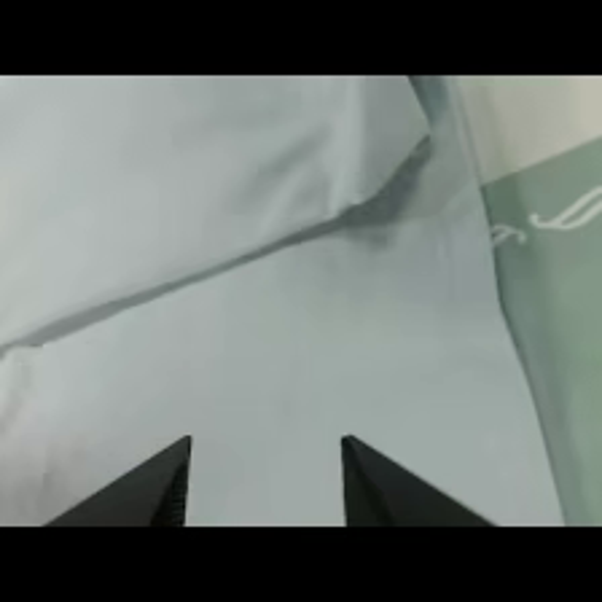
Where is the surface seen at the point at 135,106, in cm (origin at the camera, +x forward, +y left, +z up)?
(32.5, 6.6, 12.0)

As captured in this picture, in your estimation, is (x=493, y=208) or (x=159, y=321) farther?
(x=159, y=321)

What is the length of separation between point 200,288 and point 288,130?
3.84 inches

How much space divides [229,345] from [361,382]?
79 millimetres

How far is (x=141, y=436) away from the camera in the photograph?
0.38 m

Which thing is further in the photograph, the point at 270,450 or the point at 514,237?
the point at 270,450

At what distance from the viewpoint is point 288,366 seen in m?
0.30

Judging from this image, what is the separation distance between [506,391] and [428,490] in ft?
0.32

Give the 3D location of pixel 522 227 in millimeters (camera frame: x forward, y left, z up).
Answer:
(213, -90, 37)

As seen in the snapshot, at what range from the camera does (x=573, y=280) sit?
0.21m

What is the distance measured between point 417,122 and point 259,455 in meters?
0.18

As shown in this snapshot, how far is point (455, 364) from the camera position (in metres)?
0.24

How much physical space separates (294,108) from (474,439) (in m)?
0.16

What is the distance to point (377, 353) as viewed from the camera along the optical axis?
263mm

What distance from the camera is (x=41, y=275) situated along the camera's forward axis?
39.9 centimetres

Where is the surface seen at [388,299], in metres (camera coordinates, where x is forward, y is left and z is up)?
(0.254, -0.052, 0.014)

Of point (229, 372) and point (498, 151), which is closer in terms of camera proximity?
point (498, 151)

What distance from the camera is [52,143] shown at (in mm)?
368

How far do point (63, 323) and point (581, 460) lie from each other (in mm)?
311

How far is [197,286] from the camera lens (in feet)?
1.07

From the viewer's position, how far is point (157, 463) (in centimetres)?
16.8
